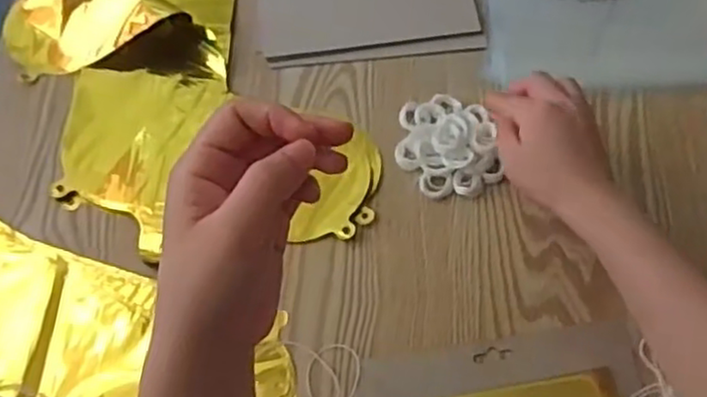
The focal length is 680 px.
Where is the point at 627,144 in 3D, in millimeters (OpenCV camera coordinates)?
(228, -45, 538)

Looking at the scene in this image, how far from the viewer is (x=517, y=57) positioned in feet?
1.94

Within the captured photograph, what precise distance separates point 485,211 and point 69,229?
32.4cm

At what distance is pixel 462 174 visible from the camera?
530 mm

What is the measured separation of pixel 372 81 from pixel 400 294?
201 mm

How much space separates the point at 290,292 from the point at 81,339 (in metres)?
0.15

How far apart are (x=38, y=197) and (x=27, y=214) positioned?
1.6 cm

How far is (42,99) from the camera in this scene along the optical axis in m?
0.62

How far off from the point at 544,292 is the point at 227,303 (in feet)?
0.90

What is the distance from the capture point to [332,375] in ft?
1.54

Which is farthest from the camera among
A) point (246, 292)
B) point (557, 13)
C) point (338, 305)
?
point (557, 13)

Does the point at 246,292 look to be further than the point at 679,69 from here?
No

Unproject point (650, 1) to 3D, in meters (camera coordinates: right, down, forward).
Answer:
(0.273, -0.180, 0.600)

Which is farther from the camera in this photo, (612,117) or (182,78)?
(182,78)

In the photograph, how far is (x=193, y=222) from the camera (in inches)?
11.48

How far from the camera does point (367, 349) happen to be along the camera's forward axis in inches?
18.74

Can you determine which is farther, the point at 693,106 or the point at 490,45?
the point at 490,45

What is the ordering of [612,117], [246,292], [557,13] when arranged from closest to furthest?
[246,292], [612,117], [557,13]

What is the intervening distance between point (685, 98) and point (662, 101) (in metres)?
0.02

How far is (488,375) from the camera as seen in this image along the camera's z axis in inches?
17.81

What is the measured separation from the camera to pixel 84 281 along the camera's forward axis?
21.14 inches

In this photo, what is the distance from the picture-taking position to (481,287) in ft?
1.60

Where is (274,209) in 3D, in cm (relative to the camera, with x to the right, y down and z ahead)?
(-3.1, 0.5, 29.0)
